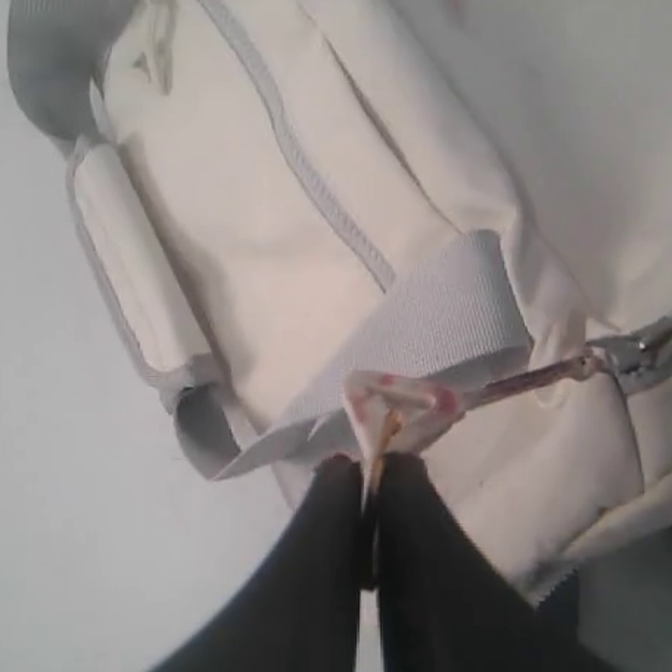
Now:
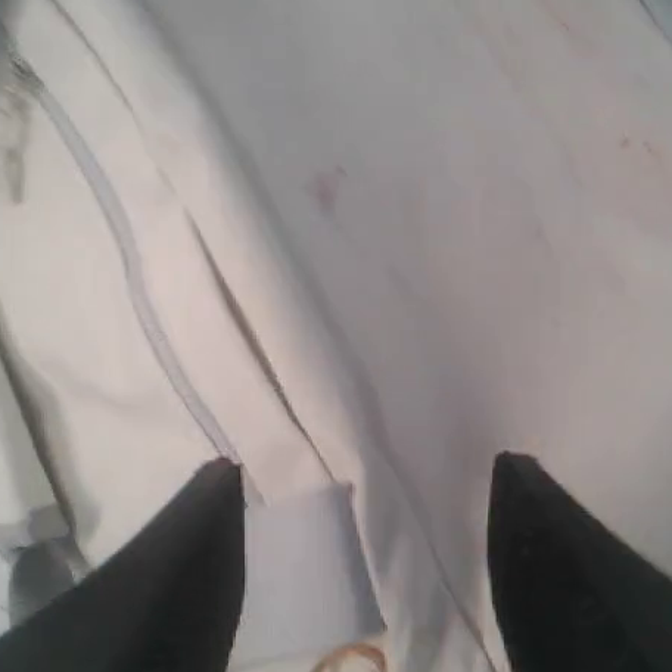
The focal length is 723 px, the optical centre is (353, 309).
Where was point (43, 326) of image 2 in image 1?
[193, 199]
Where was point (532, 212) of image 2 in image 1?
[652, 23]
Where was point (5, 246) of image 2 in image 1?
[153, 135]
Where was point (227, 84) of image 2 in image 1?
out of view
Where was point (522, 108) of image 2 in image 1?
out of view
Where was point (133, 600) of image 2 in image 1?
on the gripper
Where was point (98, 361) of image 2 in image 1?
[241, 219]
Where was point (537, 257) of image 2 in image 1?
[660, 66]
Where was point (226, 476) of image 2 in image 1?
on the gripper
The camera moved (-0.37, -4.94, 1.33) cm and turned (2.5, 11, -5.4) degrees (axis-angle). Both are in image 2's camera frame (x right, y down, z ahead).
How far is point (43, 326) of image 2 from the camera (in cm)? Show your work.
In image 1: (193, 199)
Lens distortion: small
Without the rotation = (193, 199) rotated by (-2.5, -11, 5.4) degrees = (51, 203)
Disparity in y = 203 − 326 = -123 px
Pixels from centre = 203 − 309 = -106 px
Depth = (focal length × move down − pixels from centre × move ahead) ÷ disparity = (723 × (-4.94) − (-106) × 1.33) ÷ (-123) = (-3571.62 − (-140.98)) ÷ (-123) = -3430.64 ÷ (-123) = 27.9 cm
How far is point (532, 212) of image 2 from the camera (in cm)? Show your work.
In image 1: (652, 23)
Lens distortion: small
Without the rotation = (652, 23) rotated by (-2.5, -11, 5.4) degrees = (518, 95)
Disparity in y = 95 − 212 = -117 px
Pixels from centre = 95 − 309 = -214 px
Depth = (focal length × move down − pixels from centre × move ahead) ÷ disparity = (723 × (-4.94) − (-214) × 1.33) ÷ (-117) = (-3571.62 − (-284.62)) ÷ (-117) = -3287 ÷ (-117) = 28.1 cm
